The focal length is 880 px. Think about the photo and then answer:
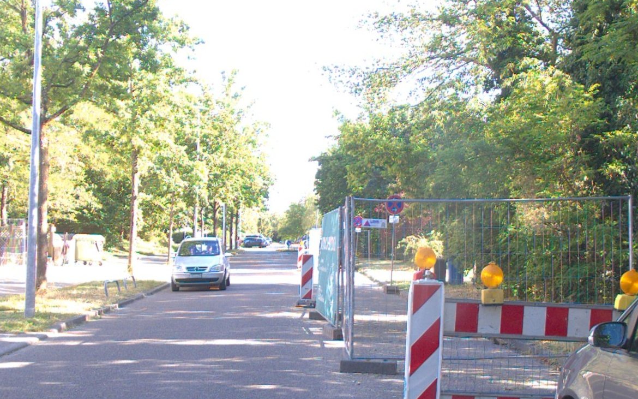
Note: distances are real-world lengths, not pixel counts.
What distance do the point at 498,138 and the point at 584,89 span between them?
191 cm

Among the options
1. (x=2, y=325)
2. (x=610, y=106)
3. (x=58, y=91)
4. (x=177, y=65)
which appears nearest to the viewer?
(x=2, y=325)

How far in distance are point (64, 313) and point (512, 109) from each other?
32.5 ft

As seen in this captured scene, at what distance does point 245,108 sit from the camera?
253ft

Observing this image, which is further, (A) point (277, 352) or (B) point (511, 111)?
(B) point (511, 111)

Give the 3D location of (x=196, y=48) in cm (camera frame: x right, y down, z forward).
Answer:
(-463, -541, 3358)

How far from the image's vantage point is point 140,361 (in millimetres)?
11087

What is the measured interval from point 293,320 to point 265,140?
203 feet

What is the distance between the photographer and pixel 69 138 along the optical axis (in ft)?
150

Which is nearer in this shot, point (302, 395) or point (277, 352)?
point (302, 395)

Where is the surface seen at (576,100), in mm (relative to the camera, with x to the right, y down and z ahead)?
(4290, -1573, 14717)

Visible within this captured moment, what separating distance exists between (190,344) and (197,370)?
2.62 m

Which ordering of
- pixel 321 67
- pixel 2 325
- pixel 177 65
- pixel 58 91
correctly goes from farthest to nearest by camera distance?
pixel 177 65, pixel 321 67, pixel 58 91, pixel 2 325

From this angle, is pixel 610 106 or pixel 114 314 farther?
pixel 114 314

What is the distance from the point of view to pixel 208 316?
57.8 ft

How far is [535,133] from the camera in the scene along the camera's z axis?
16.5 metres

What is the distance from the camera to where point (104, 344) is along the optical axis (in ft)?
42.7

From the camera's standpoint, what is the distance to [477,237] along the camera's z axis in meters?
21.4

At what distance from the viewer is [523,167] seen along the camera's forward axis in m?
16.7

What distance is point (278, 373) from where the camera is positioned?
10.0 metres

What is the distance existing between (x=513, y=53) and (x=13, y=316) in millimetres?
12462

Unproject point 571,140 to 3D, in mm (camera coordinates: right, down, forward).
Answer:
(4166, -925, 14588)

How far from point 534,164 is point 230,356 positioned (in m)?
7.77
